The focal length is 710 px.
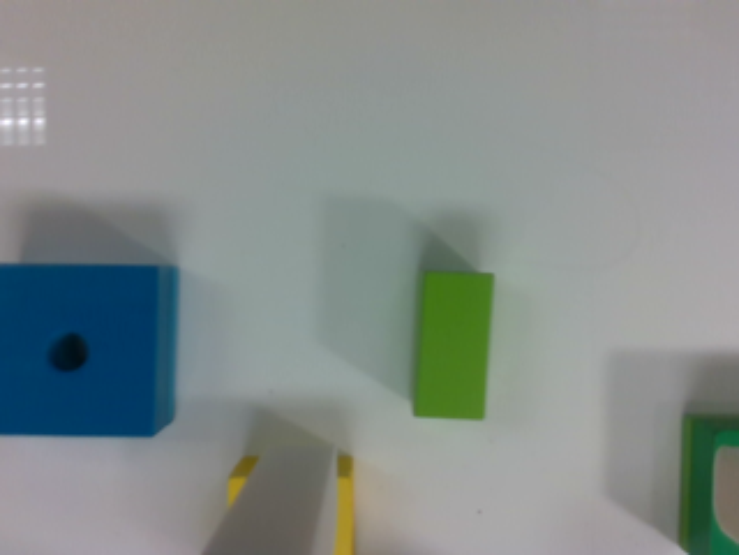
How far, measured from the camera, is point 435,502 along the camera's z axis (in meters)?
0.316

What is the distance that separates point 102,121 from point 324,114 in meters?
0.097

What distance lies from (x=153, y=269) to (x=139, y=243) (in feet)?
0.110

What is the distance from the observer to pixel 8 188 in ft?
1.026

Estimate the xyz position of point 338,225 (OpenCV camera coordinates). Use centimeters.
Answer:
(-1.4, -2.2, 31.3)

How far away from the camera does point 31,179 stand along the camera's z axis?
31.2cm

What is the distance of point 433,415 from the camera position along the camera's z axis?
0.288m

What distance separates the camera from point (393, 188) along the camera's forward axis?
31.2 cm

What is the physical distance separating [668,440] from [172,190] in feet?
0.804

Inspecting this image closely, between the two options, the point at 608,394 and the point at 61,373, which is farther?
the point at 608,394

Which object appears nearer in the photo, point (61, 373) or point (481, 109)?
point (61, 373)

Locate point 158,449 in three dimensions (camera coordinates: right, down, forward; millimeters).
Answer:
(-94, 77, 316)

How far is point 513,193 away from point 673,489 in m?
0.149

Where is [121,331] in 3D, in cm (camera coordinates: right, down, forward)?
(-10.0, 2.3, 28.7)

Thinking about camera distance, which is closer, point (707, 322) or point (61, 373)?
point (61, 373)

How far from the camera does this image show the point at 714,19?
1.018ft

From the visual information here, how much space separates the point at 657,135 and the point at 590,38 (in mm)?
51

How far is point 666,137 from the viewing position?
12.26 inches

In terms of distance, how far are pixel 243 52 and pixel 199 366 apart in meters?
0.139

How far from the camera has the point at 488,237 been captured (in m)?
0.313

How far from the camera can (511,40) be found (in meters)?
0.311
